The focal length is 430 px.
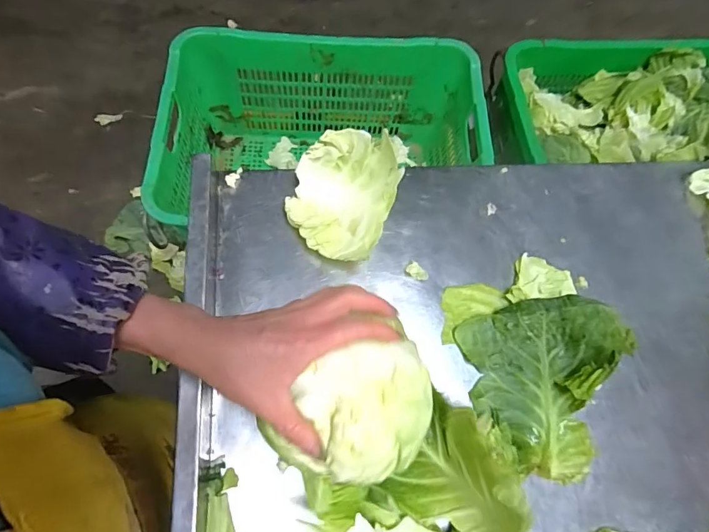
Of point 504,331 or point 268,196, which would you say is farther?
point 268,196

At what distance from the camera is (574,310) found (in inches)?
17.62

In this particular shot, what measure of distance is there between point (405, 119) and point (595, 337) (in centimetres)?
72.5

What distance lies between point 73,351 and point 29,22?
1.749 metres

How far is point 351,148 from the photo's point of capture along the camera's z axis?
1.589 ft

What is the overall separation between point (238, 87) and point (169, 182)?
0.975 ft

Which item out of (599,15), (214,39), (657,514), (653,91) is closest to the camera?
(657,514)

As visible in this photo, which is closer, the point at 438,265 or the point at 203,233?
the point at 203,233

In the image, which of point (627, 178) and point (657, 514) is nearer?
point (657, 514)

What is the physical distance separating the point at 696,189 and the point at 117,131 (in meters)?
1.459

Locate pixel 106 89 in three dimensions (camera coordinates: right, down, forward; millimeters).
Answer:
(-815, -578, 1347)

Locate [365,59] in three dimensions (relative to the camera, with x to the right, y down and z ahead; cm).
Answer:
(2.0, -41.8, 86.9)

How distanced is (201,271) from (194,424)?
144 millimetres

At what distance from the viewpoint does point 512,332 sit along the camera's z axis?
459mm

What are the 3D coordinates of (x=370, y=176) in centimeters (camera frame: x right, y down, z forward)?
(1.7, -10.1, 48.8)

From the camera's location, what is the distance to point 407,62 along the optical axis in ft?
2.877

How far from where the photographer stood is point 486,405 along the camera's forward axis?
0.441m

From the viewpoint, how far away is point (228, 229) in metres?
0.483

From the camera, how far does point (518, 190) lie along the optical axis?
21.02 inches

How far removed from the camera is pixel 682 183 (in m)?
0.565

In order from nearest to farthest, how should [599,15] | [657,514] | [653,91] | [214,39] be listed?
[657,514] → [214,39] → [653,91] → [599,15]

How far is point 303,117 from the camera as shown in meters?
1.000

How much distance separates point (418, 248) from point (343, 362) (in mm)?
216
